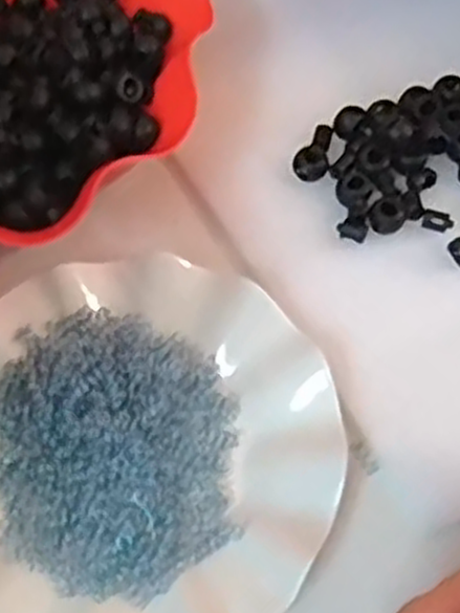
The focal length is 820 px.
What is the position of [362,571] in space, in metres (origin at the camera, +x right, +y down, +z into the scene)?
(0.056, 0.112, 0.343)

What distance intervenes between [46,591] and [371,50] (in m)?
0.35

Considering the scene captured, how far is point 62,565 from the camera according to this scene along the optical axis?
0.34 meters

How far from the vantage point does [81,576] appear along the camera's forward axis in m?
0.34

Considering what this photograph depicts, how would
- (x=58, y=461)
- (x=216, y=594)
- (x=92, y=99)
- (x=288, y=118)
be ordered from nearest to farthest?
(x=216, y=594) < (x=58, y=461) < (x=92, y=99) < (x=288, y=118)

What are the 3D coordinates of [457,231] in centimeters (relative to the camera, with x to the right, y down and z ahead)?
(11.0, -3.6, 41.0)

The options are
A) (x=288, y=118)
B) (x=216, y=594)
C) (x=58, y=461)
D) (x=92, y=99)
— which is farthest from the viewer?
(x=288, y=118)

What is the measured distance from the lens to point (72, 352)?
1.213ft

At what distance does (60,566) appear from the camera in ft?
1.11

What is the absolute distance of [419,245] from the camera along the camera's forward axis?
1.345ft

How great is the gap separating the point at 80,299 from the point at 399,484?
17.1 cm

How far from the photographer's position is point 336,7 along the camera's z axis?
0.50m

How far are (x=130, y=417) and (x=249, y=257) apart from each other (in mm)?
107

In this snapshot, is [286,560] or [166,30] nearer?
[286,560]

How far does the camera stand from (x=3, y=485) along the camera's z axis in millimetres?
354

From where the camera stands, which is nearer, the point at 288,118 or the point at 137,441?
the point at 137,441

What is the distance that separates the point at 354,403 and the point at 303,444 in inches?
1.42

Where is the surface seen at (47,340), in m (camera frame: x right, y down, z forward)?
(-0.086, 0.016, 0.381)

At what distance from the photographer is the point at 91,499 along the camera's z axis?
35.3 centimetres

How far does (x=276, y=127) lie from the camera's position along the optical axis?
1.527ft

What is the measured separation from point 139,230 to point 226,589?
193 mm

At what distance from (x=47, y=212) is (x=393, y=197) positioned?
0.17 metres

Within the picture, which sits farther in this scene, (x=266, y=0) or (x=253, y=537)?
(x=266, y=0)
